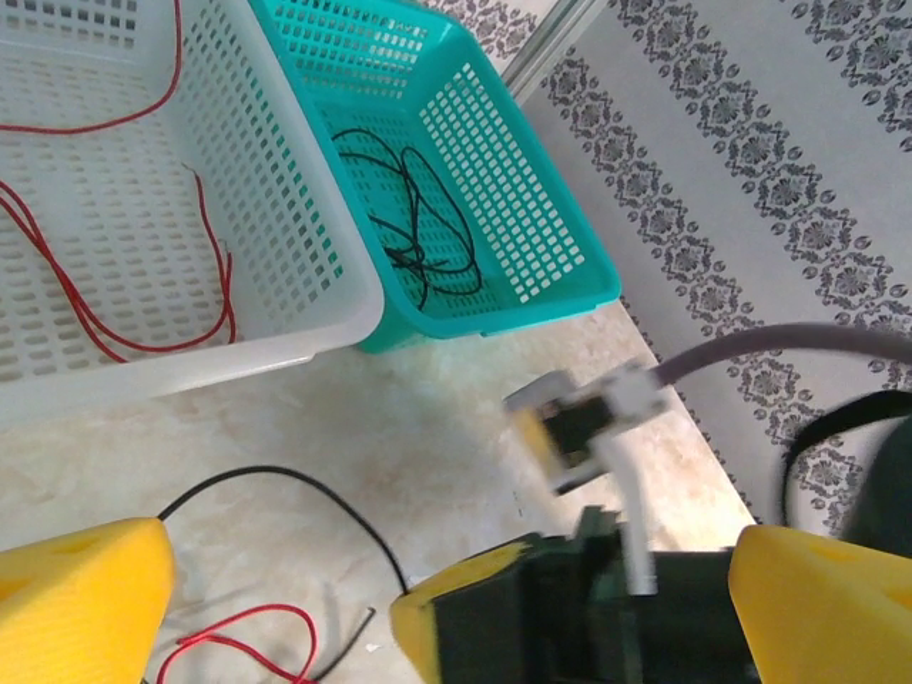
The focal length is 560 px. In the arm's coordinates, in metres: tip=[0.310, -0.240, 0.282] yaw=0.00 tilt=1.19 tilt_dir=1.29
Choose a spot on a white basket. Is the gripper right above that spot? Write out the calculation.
White basket: pixel (109, 193)
Going straight down, the gripper lands: below the picture
Gap right in the picture ≈ -0.112 m
Gap up in the picture ≈ 0.280 m
Picture right, in the arm's axes = (cos(yaw), sin(yaw)) = (cos(0.00), sin(0.00)) = (1.000, 0.000)
Picture up, in the arm's axes = (-sin(yaw), cos(yaw)) = (0.000, 1.000)
Move = gap right × picture right + gap up × picture up = -0.112 × (1.000, 0.000) + 0.280 × (0.000, 1.000) = (-0.112, 0.280) m
Goal = tip + move = (0.310, -0.240) + (-0.112, 0.280) = (0.198, 0.040) m
Length of the move = √((-0.112)² + 0.280²) = 0.302 m
Lined up (within 0.02 m)? 0.302 ≥ 0.02, so no
